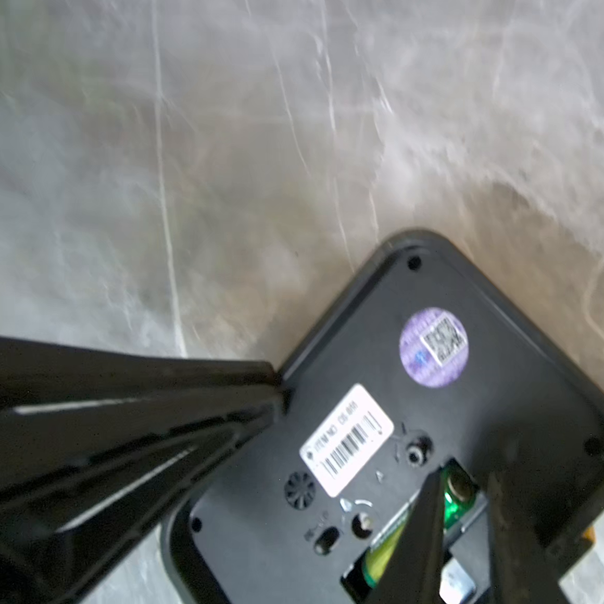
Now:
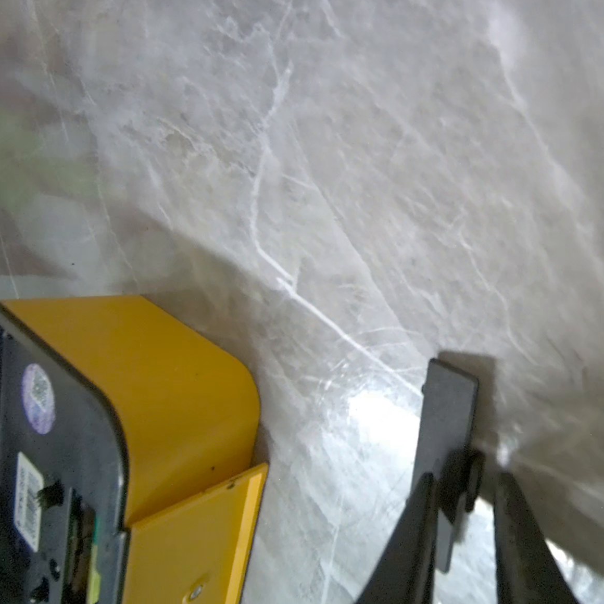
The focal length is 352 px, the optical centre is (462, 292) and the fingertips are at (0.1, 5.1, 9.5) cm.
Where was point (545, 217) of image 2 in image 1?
out of view
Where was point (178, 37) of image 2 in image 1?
[538, 104]
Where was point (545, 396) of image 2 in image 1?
out of view
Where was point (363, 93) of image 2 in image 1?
out of view
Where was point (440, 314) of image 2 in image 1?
out of view
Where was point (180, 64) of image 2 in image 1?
[532, 129]
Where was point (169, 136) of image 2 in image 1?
[498, 183]
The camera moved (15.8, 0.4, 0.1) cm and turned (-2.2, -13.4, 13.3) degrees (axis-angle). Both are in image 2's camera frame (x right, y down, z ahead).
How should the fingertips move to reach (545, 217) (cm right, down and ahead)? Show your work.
Same point in image 1: out of view, so can't triangulate
Estimated depth ≈ 8.9 cm
Right of the camera = (x − centre x) × depth / focal length = (545 − 462) × 8.9 / 352 = 2.1 cm
Down from the camera = (y − centre y) × depth / focal length = (217 − 292) × 8.9 / 352 = -1.9 cm
Offset = (right, down, depth) − fingertips = (2.1, -1.9, 8.9) − (0.1, 5.1, 9.5) = (2.0, -7.0, -0.6) cm
If I closed now, would that point be between the fingertips? no
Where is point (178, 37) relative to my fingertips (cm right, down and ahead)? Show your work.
Same point in image 1: (538, 104)
Lens distortion: small
Corrected for the turn = (538, 104) rotated by (2.2, 13.4, -13.3) degrees = (579, 49)
Parallax in x = 579 − 178 = 401 px
Pixels from centre = 579 − 462 = 117 px
Depth = (focal length × move right − pixels from centre × move ahead) / parallax = (352 × 15.8 − 117 × 0.1) / 401 = (5561.6 − 11.7) / 401 = 5549.9 / 401 = 13.8 cm
Right of the camera ≈ -11.2 cm
Down from the camera ≈ -9.4 cm
Offset = (right, down, depth) − fingertips = (-11.2, -9.4, 13.8) − (0.1, 5.1, 9.5) = (-11.3, -14.5, 4.3) cm
If I closed now, would that point be between the fingertips? no
